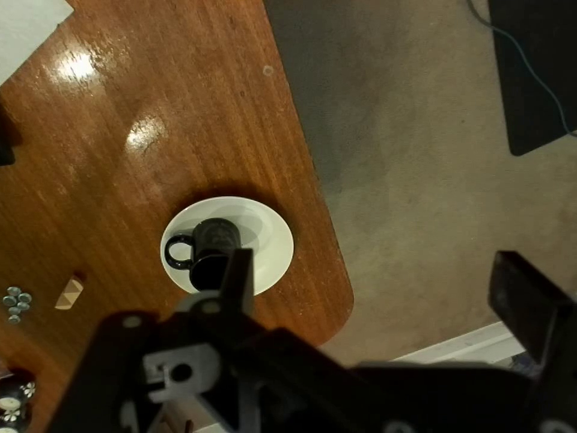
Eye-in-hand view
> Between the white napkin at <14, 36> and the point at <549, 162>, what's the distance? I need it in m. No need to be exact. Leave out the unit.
1.9
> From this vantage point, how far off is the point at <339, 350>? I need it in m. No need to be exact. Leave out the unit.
2.4
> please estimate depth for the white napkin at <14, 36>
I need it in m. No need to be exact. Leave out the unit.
0.5
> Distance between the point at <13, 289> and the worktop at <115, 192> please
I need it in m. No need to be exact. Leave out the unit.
0.3
